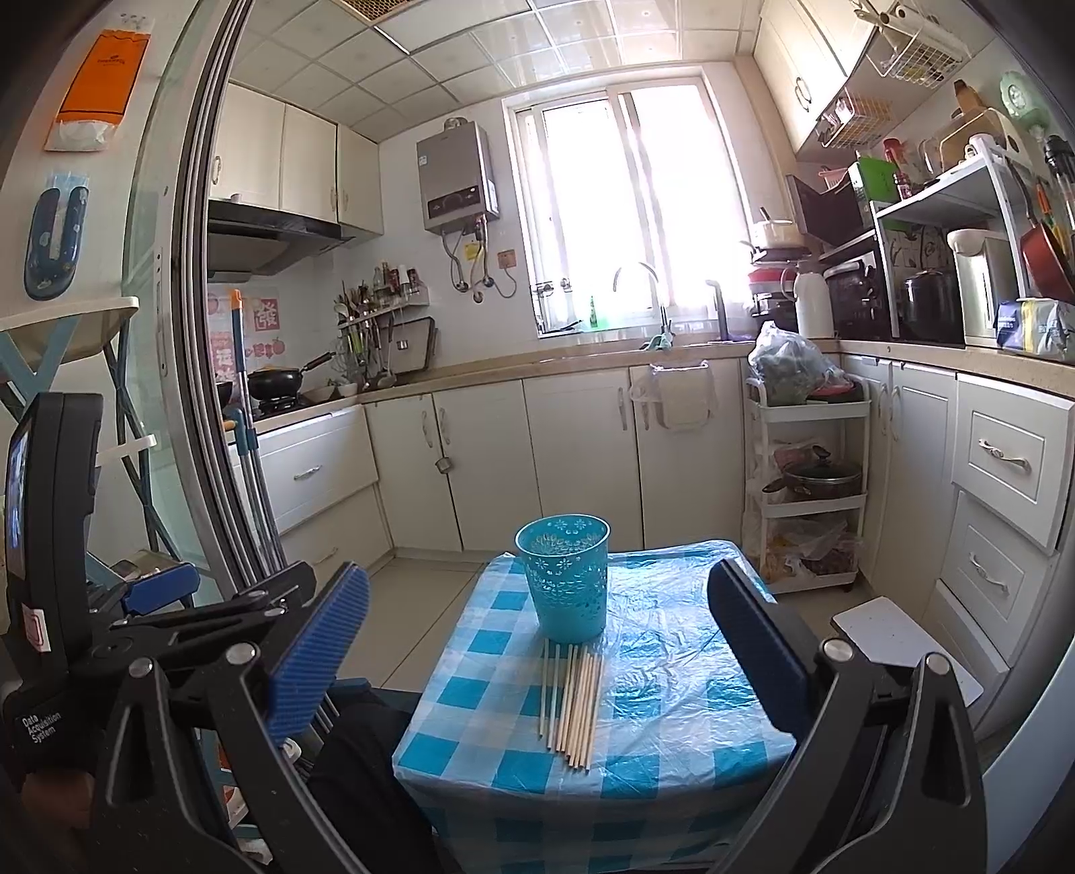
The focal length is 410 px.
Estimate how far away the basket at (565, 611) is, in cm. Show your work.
Physical size ≈ 10.8 cm
Edges: (526, 577), (606, 580)
Size in the image = sqrt((606 - 526)^2 + (580 - 577)^2) = 80 px
Depth = focal length * physical size / size in the image = 410 * 10.8 / 80 = 55.4 cm
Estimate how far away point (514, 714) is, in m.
0.419
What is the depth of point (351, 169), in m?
1.652
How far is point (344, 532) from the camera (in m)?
1.497
